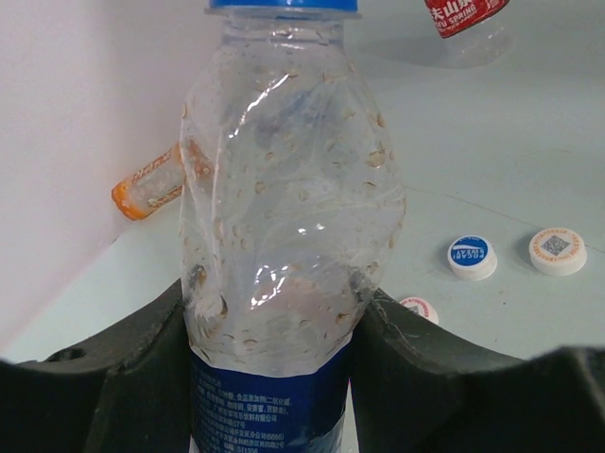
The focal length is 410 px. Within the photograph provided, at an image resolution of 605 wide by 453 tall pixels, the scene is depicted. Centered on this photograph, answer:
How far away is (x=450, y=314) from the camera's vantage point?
277mm

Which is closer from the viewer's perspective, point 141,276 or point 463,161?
point 463,161

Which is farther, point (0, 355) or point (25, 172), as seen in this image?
point (0, 355)

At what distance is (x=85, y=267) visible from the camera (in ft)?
2.103

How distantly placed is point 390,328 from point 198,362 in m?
0.044

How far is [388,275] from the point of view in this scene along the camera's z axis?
0.323m

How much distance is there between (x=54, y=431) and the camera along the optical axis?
48 mm

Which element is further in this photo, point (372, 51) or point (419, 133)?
point (372, 51)

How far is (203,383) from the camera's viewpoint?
9.3 cm

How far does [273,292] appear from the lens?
0.083 meters

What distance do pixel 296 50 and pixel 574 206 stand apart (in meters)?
0.271

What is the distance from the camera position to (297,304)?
85 mm

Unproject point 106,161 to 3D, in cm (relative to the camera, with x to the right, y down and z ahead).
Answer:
(-30.0, -9.9, 60.6)

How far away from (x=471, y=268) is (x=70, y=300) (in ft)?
1.866

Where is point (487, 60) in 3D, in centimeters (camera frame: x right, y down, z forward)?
(18.5, -16.6, 41.3)

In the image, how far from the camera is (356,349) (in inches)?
4.22

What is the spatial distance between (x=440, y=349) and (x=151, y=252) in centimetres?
52.5

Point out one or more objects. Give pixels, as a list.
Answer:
- clear bottle (289,217)
